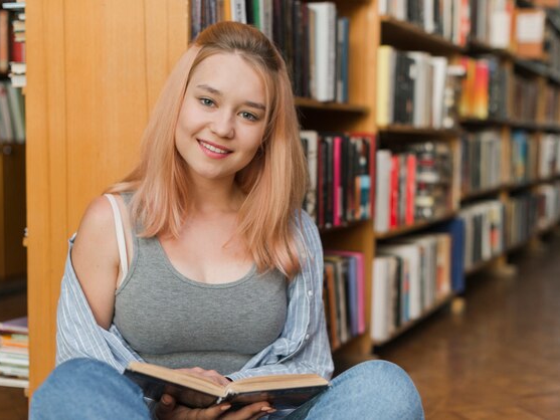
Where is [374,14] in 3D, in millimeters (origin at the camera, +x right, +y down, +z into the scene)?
(342, -707, 2788)

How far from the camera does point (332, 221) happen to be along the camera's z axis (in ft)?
8.37

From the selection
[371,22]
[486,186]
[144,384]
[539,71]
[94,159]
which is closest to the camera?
[144,384]

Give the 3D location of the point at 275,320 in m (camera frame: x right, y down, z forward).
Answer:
(-0.01, 0.22, 1.55)

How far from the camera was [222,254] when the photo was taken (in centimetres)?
157

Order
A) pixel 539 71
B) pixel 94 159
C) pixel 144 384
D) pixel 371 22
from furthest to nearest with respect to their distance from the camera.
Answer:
pixel 539 71, pixel 371 22, pixel 94 159, pixel 144 384

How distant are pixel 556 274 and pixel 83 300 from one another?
4407 millimetres

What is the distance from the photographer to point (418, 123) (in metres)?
3.29

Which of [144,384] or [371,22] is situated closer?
[144,384]

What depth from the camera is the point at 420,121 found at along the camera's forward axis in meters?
3.31

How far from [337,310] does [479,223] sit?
79.8 inches

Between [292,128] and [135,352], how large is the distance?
1.80ft

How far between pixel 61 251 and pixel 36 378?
1.12 ft

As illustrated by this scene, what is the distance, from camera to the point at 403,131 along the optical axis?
3.54 m

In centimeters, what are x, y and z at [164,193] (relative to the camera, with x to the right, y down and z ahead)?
(-23, -3, 151)

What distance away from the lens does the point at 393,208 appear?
9.94ft

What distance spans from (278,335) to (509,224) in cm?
398

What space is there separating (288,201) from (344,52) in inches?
48.1

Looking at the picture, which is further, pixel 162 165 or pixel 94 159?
pixel 94 159

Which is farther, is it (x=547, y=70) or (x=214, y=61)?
(x=547, y=70)

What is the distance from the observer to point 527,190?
6.22 m

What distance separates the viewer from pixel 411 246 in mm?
3252

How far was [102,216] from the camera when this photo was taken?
146 cm
